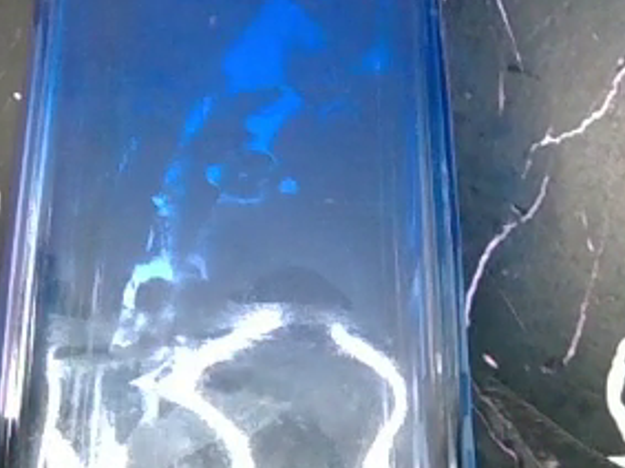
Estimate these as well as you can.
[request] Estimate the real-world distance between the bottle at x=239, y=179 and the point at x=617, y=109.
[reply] 15.1 cm
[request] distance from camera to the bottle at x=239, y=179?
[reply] 12.6 cm
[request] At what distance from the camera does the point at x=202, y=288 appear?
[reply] 12.0 cm
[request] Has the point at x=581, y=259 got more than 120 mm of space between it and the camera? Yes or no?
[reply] Yes
